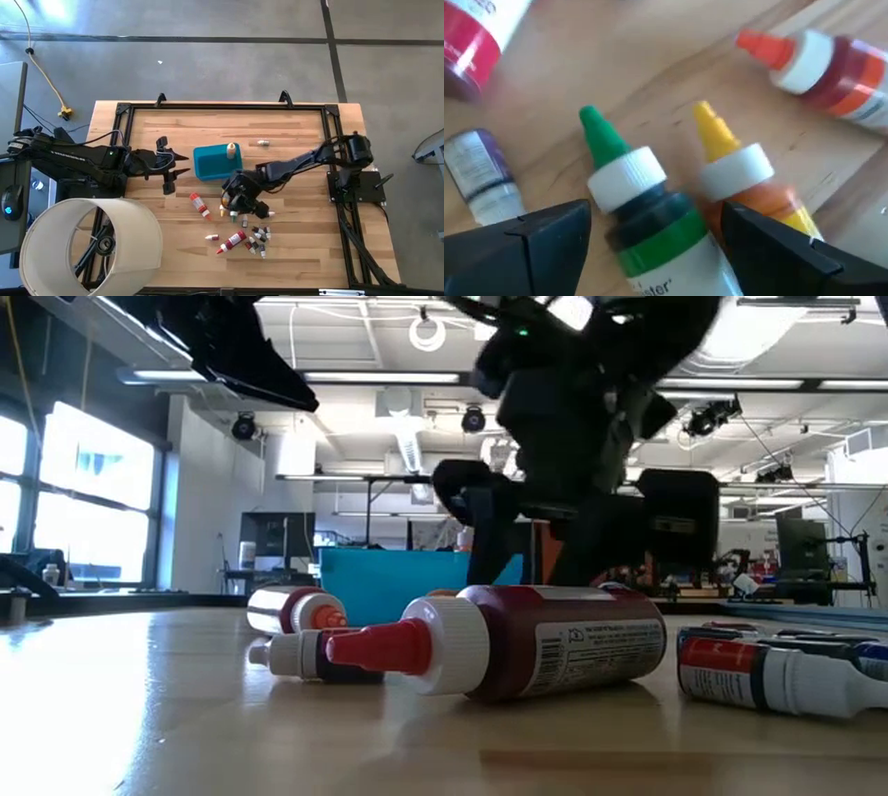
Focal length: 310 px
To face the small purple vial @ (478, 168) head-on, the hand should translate 6.2 cm left and 1.6 cm up.
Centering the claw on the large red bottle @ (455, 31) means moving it 7.0 cm left and 6.0 cm up.
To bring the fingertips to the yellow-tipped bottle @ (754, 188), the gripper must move 3.4 cm right, 0.7 cm up and 0.4 cm forward.
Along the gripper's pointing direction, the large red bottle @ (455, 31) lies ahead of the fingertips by 1.6 cm.
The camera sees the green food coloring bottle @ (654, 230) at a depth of 9.5 cm.
